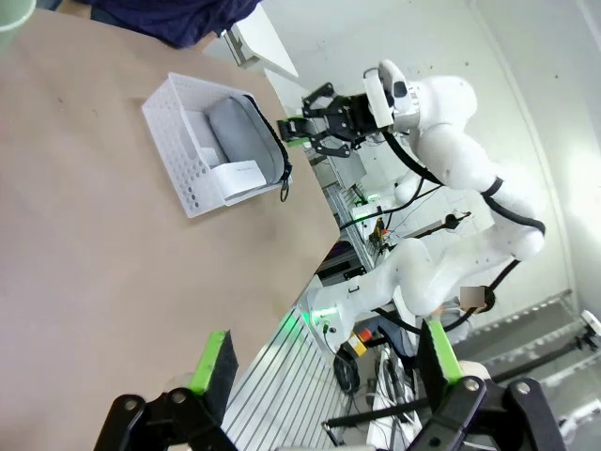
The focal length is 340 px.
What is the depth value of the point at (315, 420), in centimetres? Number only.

81.3

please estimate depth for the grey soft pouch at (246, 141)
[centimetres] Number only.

62.1

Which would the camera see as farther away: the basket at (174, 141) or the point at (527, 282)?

point at (527, 282)

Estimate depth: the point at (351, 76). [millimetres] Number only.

3210

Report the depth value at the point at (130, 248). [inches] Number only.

14.4

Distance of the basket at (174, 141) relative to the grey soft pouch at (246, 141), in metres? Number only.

0.192

